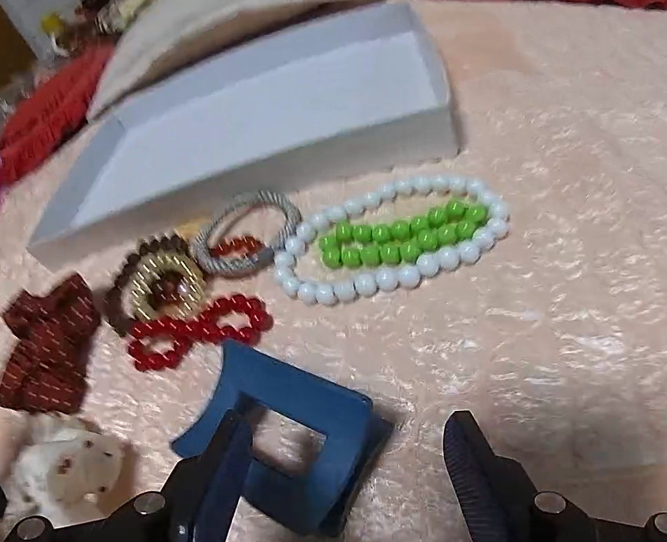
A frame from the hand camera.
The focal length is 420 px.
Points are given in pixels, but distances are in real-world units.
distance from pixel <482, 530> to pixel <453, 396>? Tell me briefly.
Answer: Around 2.7 inches.
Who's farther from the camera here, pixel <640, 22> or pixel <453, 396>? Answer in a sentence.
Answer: Pixel <640, 22> is more distant.
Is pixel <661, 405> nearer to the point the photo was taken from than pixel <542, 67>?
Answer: Yes
